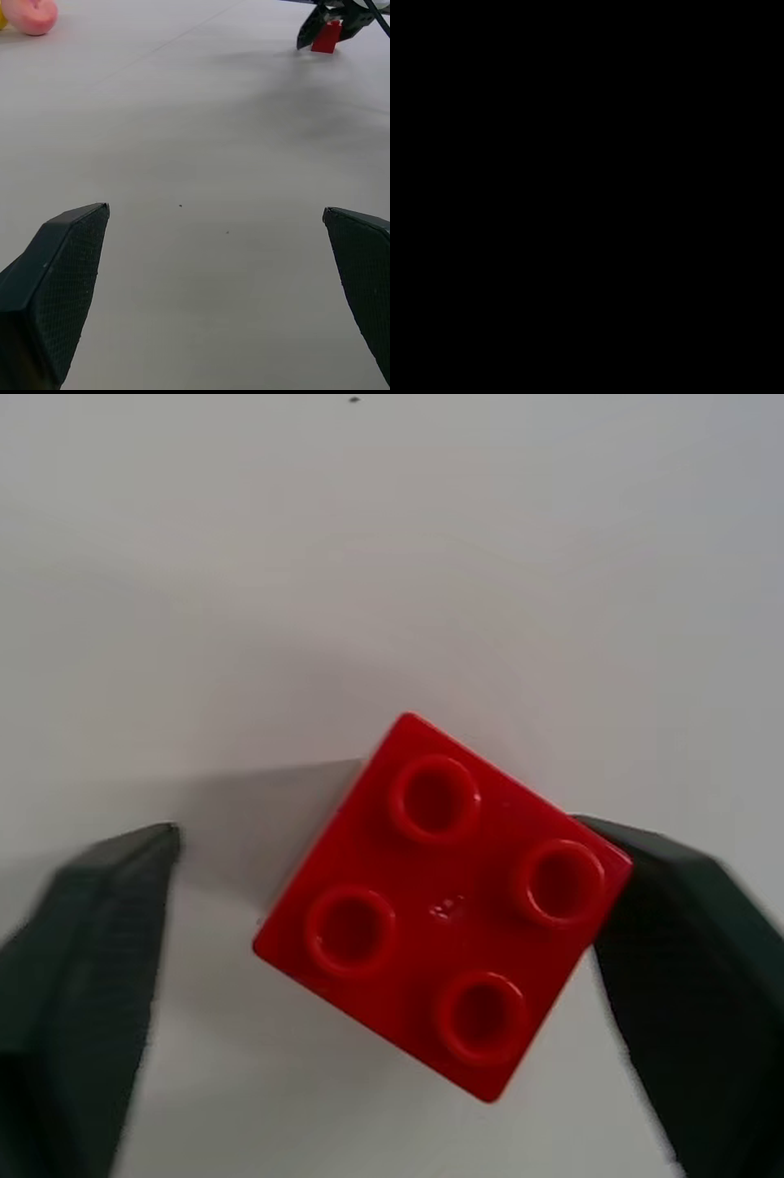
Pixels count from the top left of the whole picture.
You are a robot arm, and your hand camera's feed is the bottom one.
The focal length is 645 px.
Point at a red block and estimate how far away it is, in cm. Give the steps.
Pixel: (445, 902)
Edge pixels: (368, 1028), (525, 787)
Size in the image = √((525 - 368)² + (1028 - 787)²) = 288 px
Actual size ≈ 3.8 cm
Depth = focal length × actual size / size in the image = 645 × 3.8 / 288 = 8.5 cm
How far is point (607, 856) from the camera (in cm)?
8.1
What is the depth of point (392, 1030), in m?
0.083
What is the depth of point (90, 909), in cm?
7.1
